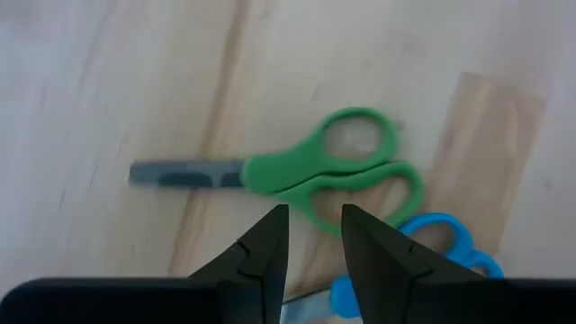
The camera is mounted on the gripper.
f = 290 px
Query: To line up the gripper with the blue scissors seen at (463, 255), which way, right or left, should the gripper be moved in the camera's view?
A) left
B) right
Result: B
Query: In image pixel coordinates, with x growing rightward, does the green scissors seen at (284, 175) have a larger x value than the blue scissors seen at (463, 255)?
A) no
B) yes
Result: A
